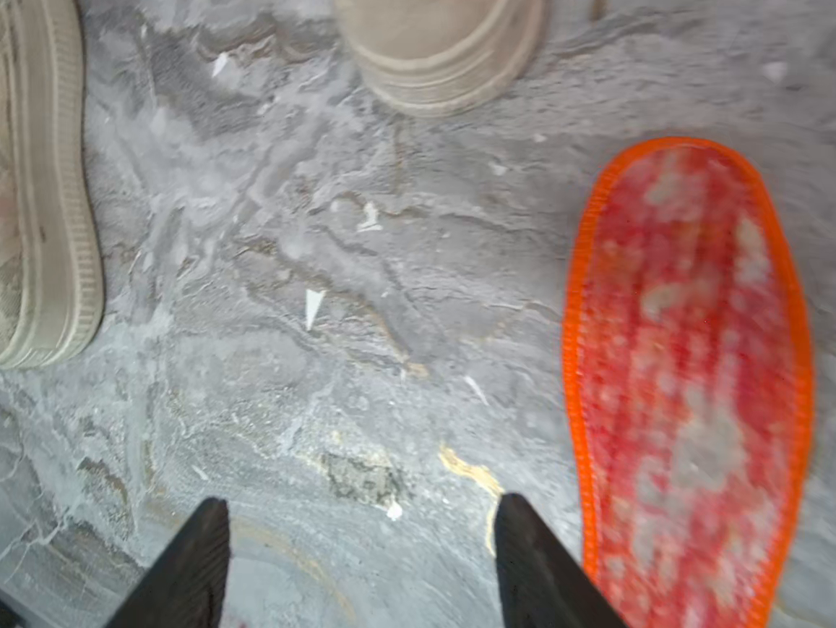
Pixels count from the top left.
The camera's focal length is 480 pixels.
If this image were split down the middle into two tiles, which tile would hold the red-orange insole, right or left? Right.
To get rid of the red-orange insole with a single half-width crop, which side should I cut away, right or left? Right.
